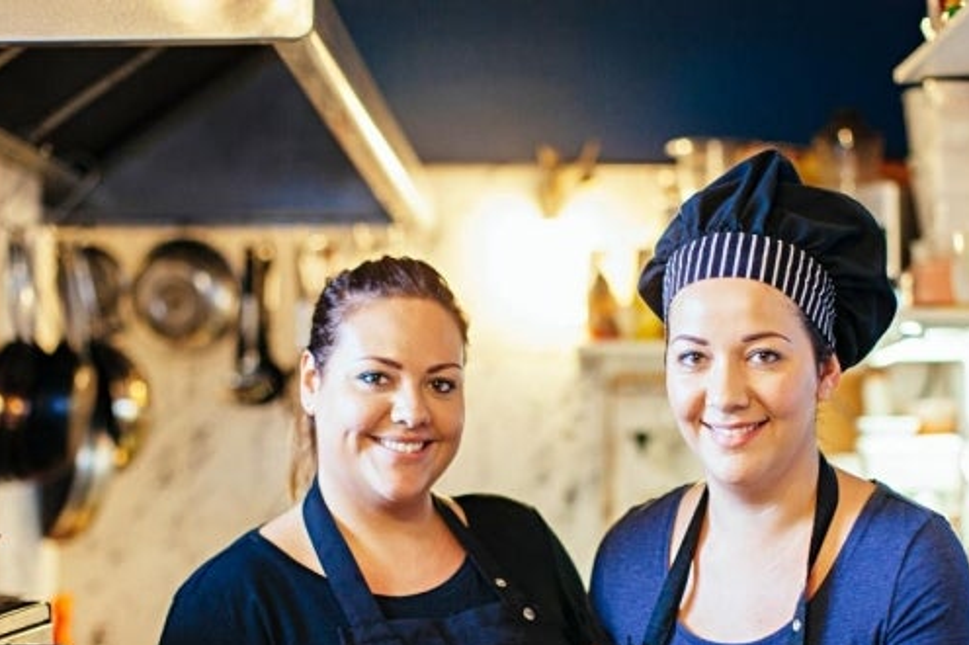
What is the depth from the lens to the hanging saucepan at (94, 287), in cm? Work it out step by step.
Edge pixels: (93, 245), (93, 337)
Actual size across the view ≈ 25.5 cm
Apparent size = 337 - 245 = 92 px
Focal length ≈ 1530 px
Distance = focal length × actual size / apparent size = 1530 × 25.5 / 92 = 424.1 cm
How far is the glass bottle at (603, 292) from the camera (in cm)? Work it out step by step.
Edge pixels: (599, 253), (605, 341)
Actual size across the view ≈ 23.5 cm
Apparent size = √((605 - 599)² + (341 - 253)²) = 88 px
Distance = focal length × actual size / apparent size = 1530 × 23.5 / 88 = 408.6 cm
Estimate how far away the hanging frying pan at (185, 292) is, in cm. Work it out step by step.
Edge pixels: (131, 293), (239, 293)
Actual size across the view ≈ 30.6 cm
Apparent size = 239 - 131 = 108 px
Distance = focal length × actual size / apparent size = 1530 × 30.6 / 108 = 433.5 cm
